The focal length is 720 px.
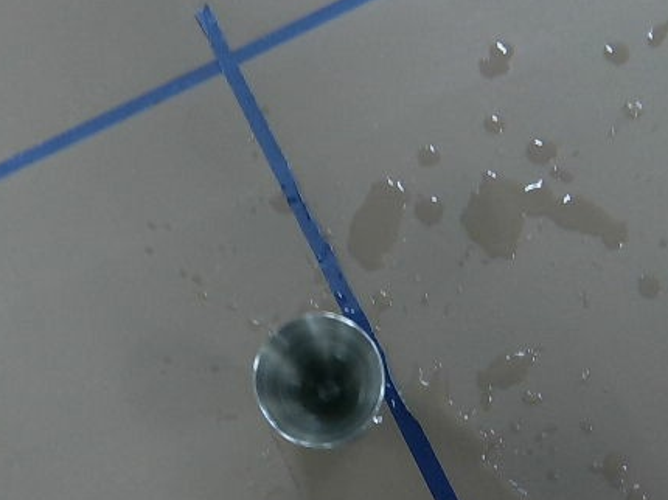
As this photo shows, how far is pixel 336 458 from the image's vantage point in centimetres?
36.5

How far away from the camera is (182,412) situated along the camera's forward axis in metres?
0.38

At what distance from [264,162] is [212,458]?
0.542 feet

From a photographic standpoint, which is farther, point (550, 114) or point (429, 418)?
point (550, 114)

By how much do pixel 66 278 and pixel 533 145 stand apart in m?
0.27

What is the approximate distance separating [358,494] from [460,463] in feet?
0.18

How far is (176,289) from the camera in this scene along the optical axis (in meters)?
0.39

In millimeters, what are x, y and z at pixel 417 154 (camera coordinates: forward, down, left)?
(407, -53, -46)

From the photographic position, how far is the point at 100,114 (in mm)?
424

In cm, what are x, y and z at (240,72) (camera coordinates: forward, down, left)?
(42.6, -10.4, 5.5)

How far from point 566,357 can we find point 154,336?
0.710 ft

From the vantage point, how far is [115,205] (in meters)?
0.41

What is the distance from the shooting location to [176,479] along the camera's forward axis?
366 millimetres

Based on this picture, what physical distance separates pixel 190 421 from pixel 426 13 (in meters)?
0.27

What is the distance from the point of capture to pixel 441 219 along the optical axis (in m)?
0.40

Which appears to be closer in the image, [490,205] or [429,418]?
[429,418]

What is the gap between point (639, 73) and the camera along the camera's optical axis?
1.351 feet

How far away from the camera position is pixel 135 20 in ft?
1.44

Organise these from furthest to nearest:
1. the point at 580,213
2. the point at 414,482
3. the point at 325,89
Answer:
the point at 325,89, the point at 580,213, the point at 414,482

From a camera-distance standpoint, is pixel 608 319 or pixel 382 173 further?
pixel 382 173

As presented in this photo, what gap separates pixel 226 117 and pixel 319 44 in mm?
70

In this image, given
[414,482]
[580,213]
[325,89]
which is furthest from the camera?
[325,89]

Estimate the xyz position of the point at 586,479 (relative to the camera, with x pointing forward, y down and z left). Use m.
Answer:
(0.356, 0.113, -0.124)
